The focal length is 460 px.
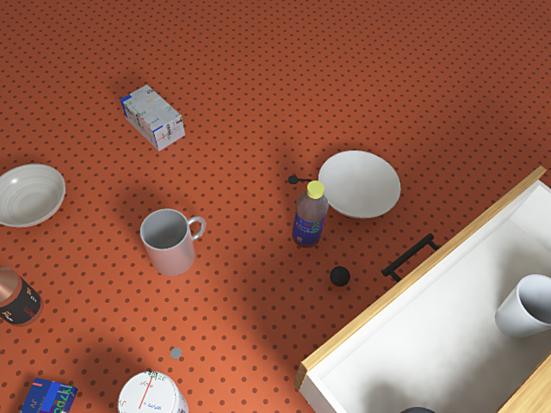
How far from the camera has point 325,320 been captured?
86.4 centimetres

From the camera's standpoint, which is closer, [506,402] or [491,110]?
[506,402]

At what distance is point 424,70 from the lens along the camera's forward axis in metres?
1.258

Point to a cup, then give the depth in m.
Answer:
(532, 301), 0.688 m

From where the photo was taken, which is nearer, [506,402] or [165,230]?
[506,402]

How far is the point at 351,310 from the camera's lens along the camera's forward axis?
2.878 feet

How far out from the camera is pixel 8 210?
0.953 m

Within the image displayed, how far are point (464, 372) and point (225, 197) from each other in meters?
0.574

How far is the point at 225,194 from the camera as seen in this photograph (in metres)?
1.008

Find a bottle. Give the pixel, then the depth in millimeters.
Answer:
(310,215), 842 millimeters

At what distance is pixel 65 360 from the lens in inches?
31.68

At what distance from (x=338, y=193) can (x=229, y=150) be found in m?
0.276

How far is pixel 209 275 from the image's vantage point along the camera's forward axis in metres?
0.903

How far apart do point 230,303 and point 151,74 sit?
670mm

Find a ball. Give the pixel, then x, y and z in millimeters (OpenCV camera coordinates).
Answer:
[339, 276], at (122, 134, 873)

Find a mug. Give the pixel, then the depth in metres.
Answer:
[167,236], 0.932 metres

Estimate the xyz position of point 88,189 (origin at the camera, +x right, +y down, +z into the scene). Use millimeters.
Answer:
(-409, -37, 1000)

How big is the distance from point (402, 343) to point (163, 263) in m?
0.445

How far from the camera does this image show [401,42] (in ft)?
4.325

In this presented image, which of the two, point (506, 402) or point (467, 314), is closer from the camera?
point (506, 402)

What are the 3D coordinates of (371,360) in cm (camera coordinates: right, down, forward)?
(14.0, 22.5, 66.6)
